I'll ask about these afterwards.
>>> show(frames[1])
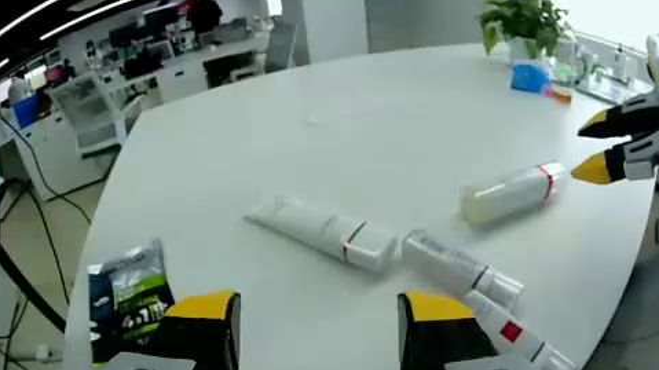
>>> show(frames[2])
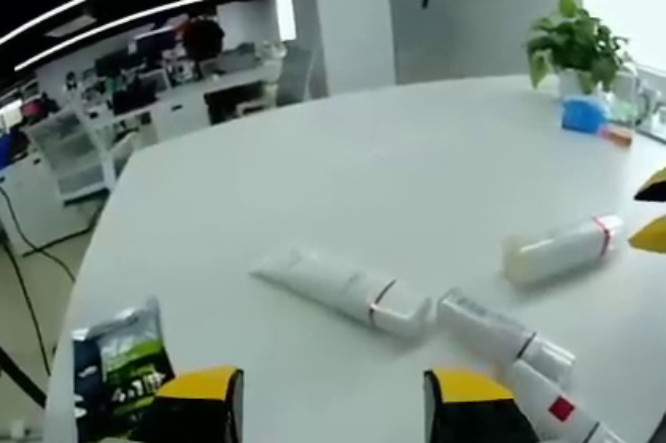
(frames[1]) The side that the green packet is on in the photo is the left.
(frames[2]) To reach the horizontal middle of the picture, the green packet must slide right.
